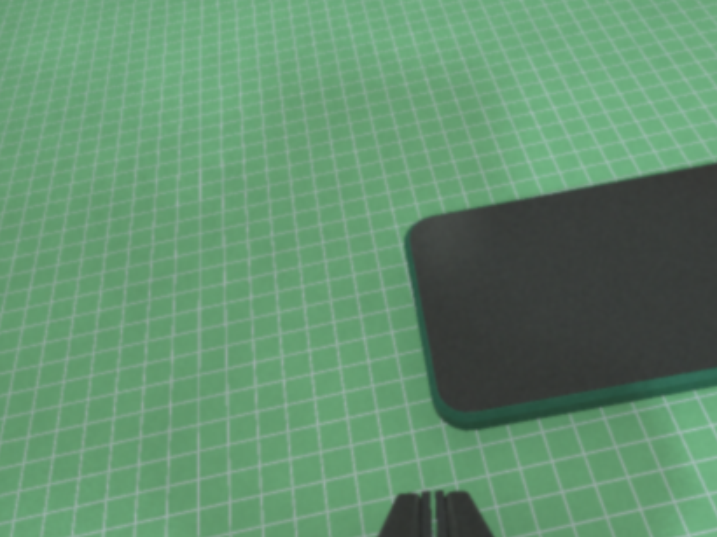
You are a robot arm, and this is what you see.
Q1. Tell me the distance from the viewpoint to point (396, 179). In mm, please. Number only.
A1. 244

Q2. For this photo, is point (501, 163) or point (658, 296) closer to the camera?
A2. point (658, 296)

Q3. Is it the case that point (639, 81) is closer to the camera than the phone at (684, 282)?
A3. No.

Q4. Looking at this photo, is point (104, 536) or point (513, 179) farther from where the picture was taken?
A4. point (513, 179)

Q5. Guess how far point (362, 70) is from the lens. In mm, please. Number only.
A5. 289

